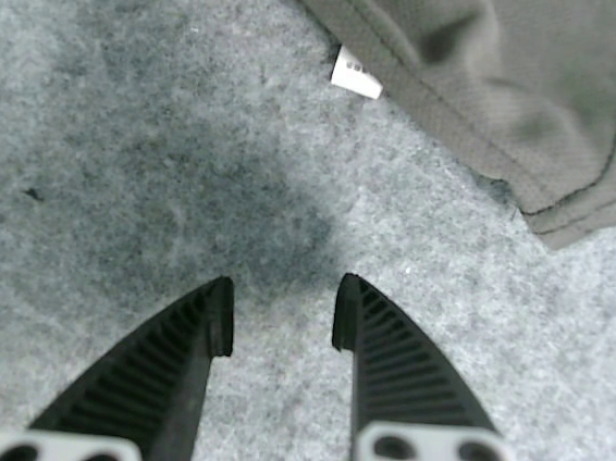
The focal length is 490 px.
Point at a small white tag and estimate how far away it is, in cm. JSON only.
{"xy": [356, 72], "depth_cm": 13.6}
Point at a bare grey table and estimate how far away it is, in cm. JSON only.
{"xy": [101, 157], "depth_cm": 13.0}
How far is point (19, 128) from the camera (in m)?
0.129
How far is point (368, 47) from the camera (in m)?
0.133
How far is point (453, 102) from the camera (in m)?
0.133
